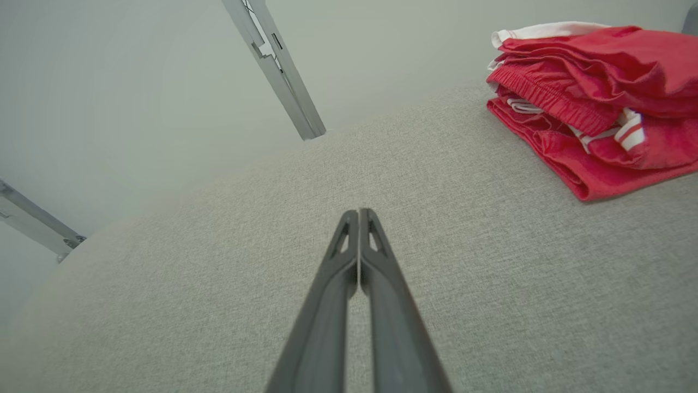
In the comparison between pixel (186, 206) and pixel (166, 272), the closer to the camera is pixel (166, 272).
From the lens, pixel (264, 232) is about 29.5 centimeters away.
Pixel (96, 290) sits 35.2 centimeters from the camera.
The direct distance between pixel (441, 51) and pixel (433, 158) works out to 47.7 centimeters.
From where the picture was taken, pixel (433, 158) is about 28.2 centimeters away.
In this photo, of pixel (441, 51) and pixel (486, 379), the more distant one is pixel (441, 51).
